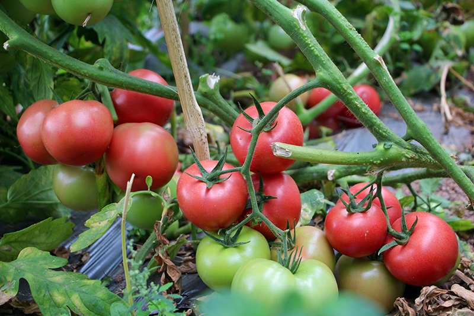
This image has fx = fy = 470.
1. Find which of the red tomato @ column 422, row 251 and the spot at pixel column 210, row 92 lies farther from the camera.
spot at pixel column 210, row 92
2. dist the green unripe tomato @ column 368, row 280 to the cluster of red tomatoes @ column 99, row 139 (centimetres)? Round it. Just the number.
30
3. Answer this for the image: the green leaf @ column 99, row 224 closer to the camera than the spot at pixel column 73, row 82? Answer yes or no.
yes
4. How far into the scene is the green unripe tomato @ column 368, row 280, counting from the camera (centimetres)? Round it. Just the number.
45
